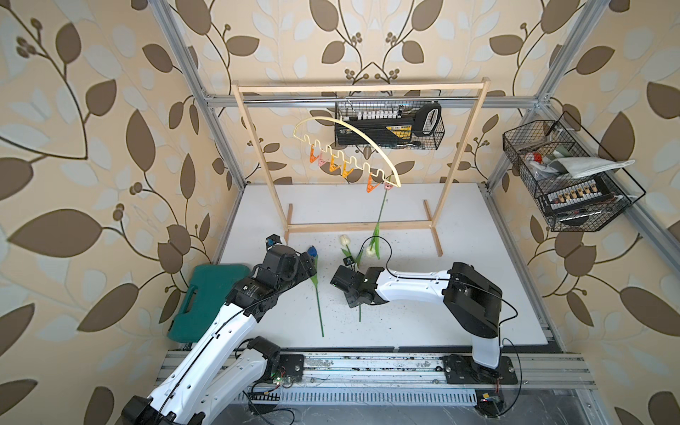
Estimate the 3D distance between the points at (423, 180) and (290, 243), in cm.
68.5
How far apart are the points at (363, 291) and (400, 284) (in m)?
0.104
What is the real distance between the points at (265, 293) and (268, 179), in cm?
41.2
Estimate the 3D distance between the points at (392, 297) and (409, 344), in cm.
30.4
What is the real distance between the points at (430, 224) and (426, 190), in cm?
19.1
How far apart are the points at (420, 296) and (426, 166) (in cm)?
77.2
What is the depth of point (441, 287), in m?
0.506
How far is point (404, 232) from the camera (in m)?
1.056
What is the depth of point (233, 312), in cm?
49.1
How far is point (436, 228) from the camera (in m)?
1.073
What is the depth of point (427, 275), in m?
0.545
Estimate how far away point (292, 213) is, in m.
1.132
